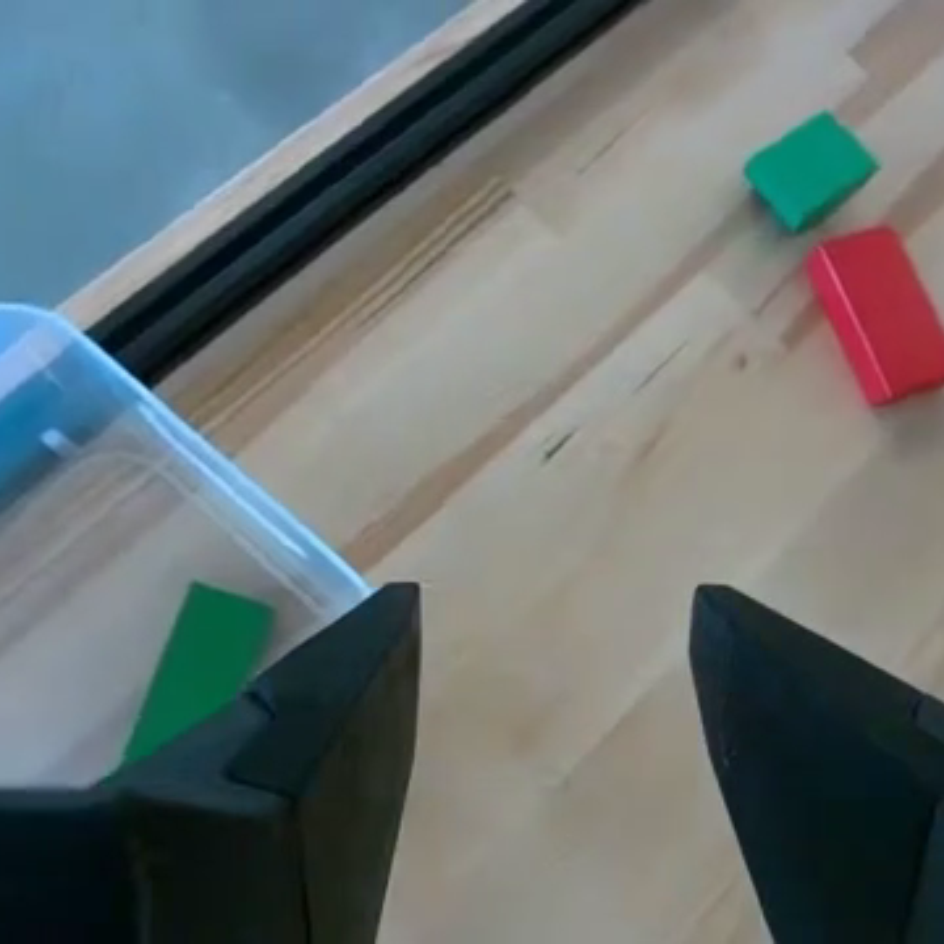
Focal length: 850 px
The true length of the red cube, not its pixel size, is 0.060 m.
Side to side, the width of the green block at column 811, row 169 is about 0.040 m.
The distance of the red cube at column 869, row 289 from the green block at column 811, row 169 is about 0.048 m.
